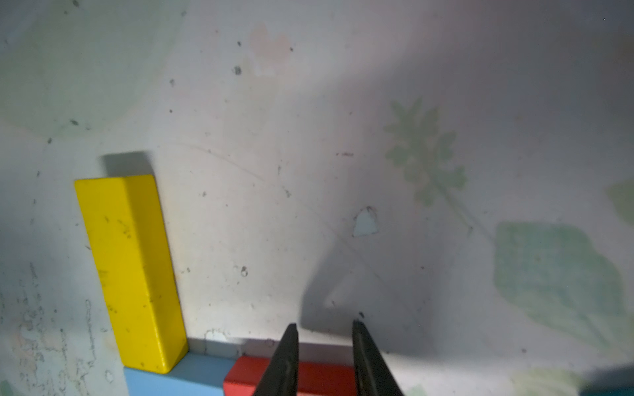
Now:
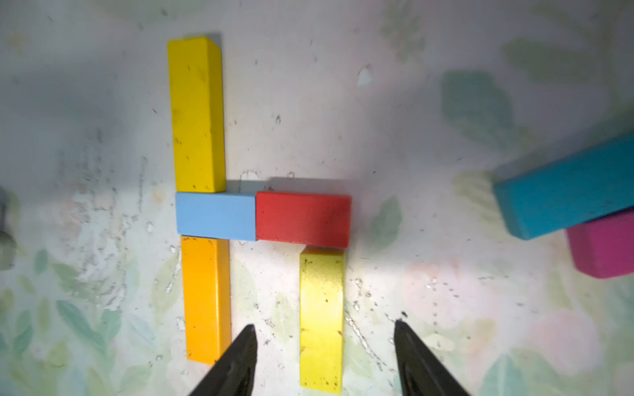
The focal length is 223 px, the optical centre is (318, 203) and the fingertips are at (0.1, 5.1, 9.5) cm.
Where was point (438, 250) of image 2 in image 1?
out of view
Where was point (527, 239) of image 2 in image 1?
out of view
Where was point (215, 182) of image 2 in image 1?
[169, 358]
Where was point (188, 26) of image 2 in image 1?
[109, 143]
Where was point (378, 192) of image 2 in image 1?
[395, 378]
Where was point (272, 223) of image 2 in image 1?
out of view
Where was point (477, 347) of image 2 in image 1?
out of view
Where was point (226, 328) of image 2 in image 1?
out of view
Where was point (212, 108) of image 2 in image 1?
[148, 271]
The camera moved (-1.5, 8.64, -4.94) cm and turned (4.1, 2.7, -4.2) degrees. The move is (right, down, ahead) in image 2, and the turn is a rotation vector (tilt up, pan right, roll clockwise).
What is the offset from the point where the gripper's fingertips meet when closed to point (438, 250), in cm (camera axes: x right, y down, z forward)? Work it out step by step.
In image 1: out of view, so can't triangulate
Depth ≈ 13.9 cm
Right of the camera ≈ 7.5 cm
Down from the camera ≈ 2.7 cm
From the fingertips = (right, down, depth) − fingertips = (7.5, 2.7, 13.9) − (0.1, 5.1, 9.5) = (7.4, -2.4, 4.4) cm
Between the fingers? no
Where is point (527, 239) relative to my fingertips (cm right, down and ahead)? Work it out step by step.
In image 1: out of view, so can't triangulate
Depth ≈ 11.7 cm
Right of the camera = (x − centre x) × depth / focal length = (527 − 318) × 11.7 / 223 = 11.0 cm
Down from the camera = (y − centre y) × depth / focal length = (239 − 203) × 11.7 / 223 = 1.9 cm
From the fingertips = (right, down, depth) − fingertips = (11.0, 1.9, 11.7) − (0.1, 5.1, 9.5) = (10.9, -3.2, 2.2) cm
Between the fingers? no
